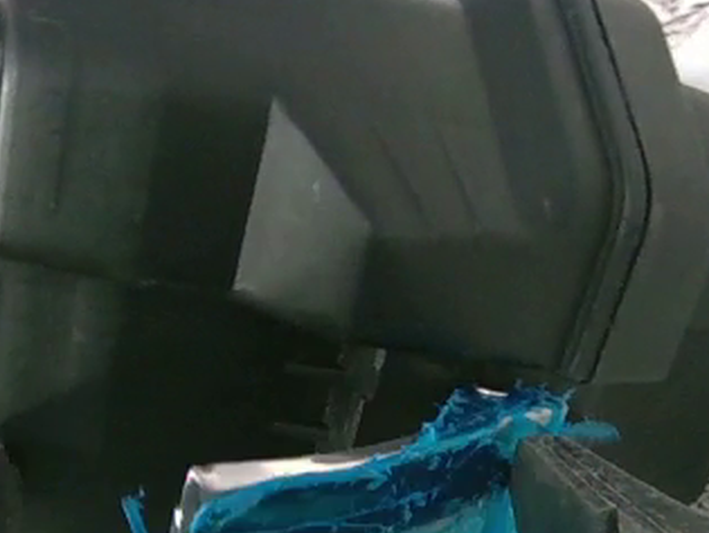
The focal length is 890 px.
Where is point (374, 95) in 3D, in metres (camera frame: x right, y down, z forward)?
(0.003, -0.028, 0.149)

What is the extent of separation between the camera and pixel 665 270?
0.160 m

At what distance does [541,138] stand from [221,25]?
0.057 metres

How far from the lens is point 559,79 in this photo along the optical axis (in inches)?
6.34

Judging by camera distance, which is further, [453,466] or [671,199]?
[671,199]

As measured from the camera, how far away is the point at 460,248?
146 mm

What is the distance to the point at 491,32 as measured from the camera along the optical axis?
165 mm

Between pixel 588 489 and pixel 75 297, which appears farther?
pixel 75 297

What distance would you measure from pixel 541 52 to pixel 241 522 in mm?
98

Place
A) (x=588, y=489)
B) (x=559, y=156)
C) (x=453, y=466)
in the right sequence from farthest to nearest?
(x=559, y=156) > (x=453, y=466) > (x=588, y=489)

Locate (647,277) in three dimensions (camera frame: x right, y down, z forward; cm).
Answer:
(5.1, 0.2, 15.8)

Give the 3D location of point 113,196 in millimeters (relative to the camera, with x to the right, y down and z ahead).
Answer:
(-38, -11, 137)

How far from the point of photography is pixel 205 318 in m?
0.151

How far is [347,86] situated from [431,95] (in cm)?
1.5

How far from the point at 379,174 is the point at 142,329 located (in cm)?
4.7

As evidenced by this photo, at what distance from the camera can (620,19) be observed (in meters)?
0.173

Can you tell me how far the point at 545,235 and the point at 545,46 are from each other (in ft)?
0.118

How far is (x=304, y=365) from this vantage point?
0.161 m

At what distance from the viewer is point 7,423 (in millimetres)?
146

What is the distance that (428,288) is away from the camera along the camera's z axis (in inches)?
5.70

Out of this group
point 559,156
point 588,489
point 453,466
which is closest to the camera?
point 588,489

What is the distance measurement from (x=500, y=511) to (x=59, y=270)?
81 mm
